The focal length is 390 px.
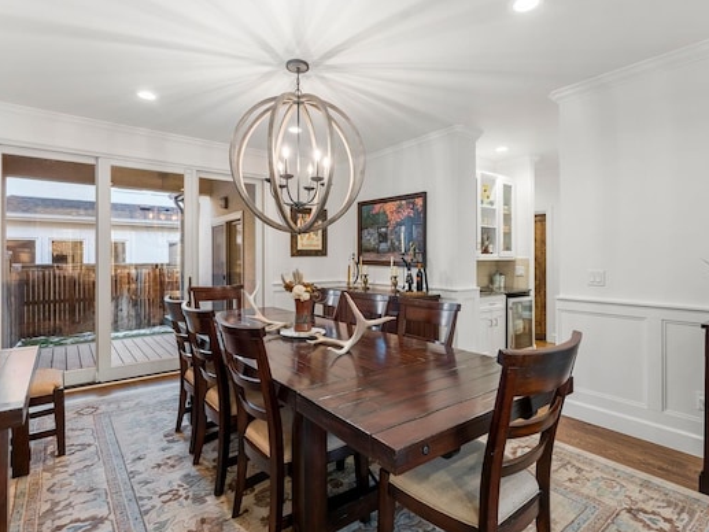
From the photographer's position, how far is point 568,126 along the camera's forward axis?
320 cm

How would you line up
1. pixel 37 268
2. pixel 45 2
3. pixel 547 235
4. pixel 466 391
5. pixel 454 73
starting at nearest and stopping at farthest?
pixel 466 391
pixel 45 2
pixel 454 73
pixel 37 268
pixel 547 235

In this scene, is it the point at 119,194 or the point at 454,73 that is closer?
the point at 454,73

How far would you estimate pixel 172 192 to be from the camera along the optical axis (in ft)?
14.9

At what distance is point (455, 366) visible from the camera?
1802mm

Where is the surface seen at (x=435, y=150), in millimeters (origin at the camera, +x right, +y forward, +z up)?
(912, 4342, 1302)

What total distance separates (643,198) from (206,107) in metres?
3.66

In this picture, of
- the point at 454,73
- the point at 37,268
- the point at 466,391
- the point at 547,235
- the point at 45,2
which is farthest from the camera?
the point at 547,235

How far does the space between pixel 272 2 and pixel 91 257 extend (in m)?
3.32

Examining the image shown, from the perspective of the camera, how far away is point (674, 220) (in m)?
2.64

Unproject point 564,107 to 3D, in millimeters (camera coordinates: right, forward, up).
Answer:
(1758, 3219, 1326)

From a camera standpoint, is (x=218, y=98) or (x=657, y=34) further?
(x=218, y=98)

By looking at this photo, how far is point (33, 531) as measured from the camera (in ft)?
6.08

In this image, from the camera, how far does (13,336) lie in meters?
3.76

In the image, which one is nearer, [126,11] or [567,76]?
[126,11]

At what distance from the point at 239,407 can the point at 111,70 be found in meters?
2.61

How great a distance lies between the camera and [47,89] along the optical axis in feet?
10.4

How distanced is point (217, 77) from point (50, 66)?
114cm

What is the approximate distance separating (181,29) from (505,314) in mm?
4343

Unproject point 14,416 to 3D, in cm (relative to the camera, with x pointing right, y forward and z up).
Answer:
(-116, 134, -51)

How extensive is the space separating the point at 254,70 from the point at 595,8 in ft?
7.15

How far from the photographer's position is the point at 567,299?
3.20m

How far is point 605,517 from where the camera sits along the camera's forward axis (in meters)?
1.91
